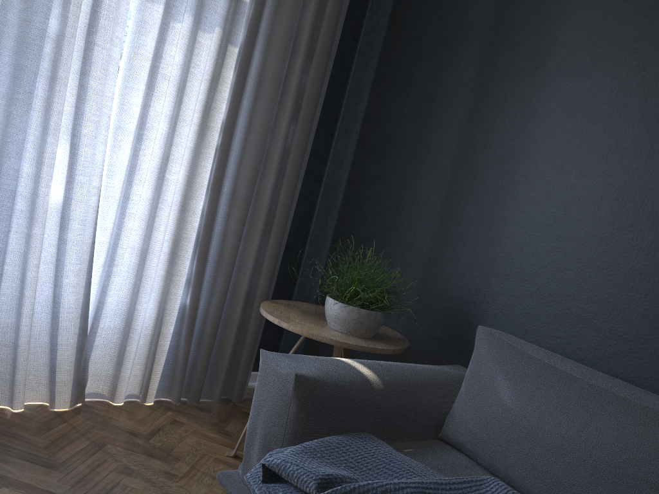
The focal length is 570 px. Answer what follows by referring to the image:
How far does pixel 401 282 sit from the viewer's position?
2498mm

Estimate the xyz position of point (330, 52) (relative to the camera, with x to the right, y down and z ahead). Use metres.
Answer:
(0.00, -0.95, 2.67)

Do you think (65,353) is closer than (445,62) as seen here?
Yes

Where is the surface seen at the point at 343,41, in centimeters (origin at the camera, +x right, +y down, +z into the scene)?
(7, -111, 294)

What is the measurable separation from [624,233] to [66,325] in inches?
78.6

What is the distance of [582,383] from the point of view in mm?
1514

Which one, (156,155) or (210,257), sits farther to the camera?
(210,257)

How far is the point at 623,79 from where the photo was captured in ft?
6.11

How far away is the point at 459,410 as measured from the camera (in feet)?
5.69

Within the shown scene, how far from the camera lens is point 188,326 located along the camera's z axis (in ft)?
8.31

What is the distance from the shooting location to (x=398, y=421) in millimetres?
1706

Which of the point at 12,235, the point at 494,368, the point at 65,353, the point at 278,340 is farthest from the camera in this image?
the point at 278,340

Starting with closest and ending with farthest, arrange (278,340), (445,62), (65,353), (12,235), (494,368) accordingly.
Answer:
(494,368), (12,235), (65,353), (445,62), (278,340)

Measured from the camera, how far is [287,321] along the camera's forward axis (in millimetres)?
2010

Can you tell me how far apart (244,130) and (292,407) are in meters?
1.43

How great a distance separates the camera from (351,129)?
2939 millimetres

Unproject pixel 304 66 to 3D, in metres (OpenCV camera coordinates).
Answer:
(-0.11, -0.85, 2.57)

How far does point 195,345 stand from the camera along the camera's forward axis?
104 inches

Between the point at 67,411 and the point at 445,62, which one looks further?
the point at 445,62

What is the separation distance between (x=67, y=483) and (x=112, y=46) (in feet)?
4.99

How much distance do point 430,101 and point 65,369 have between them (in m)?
1.88

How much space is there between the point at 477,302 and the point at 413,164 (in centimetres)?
72

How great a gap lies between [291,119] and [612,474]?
1.89 meters
